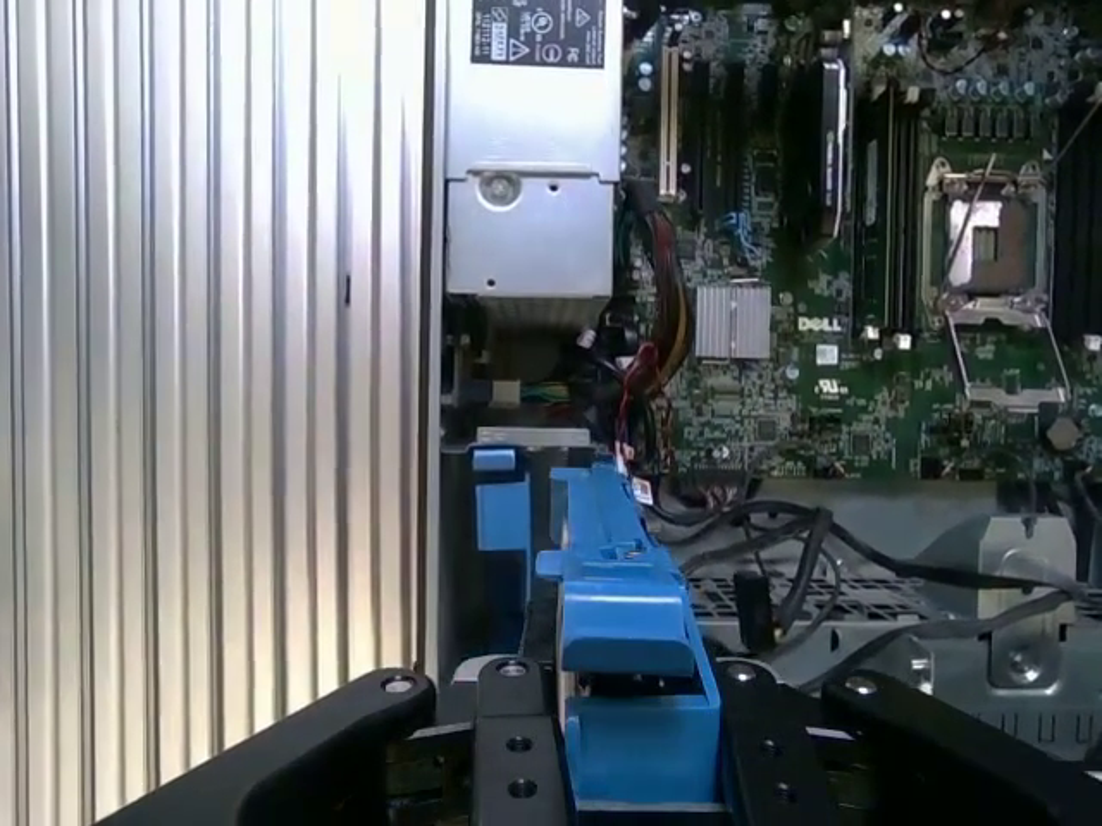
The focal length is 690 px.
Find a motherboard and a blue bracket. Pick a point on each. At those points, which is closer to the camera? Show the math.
Motherboard: pixel (879, 172), depth: about 40.9 cm
Blue bracket: pixel (641, 749), depth: about 9.8 cm
Comparison: 9.8 < 40.9
Closer: blue bracket
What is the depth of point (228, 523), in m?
0.427
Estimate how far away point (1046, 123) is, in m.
0.416
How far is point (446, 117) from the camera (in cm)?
25.9
